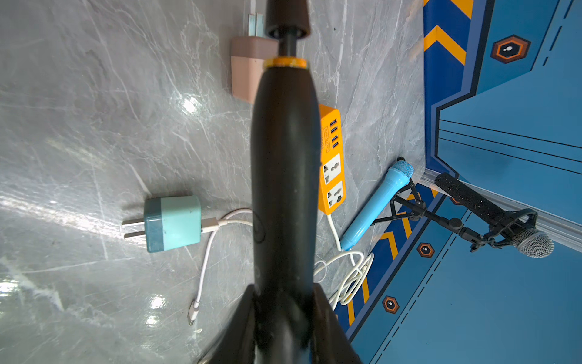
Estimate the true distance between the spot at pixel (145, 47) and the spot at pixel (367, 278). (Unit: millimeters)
Around 791 mm.
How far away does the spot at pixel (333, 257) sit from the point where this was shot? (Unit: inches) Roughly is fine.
Around 18 in.
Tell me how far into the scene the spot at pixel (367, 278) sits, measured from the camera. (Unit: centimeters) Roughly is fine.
Around 70 cm.
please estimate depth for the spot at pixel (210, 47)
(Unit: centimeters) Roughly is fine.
Around 17 cm.
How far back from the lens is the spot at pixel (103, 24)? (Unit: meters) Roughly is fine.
Around 0.13 m.
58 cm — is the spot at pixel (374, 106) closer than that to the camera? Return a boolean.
True
